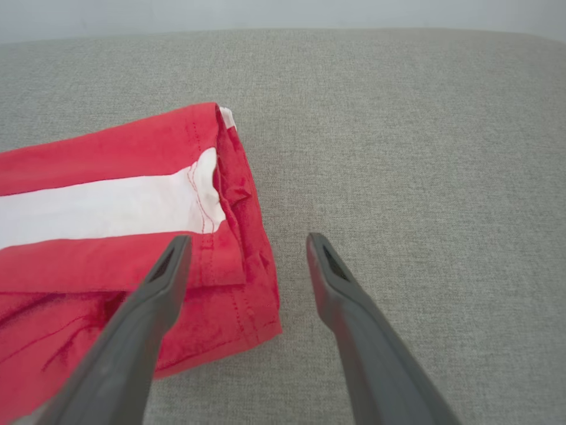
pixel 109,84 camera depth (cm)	23.3
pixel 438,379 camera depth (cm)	13.2
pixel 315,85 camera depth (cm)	23.0
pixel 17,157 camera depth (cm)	15.8
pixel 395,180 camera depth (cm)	18.4
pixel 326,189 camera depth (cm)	17.9
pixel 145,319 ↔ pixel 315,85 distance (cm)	21.3
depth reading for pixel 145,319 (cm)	6.9
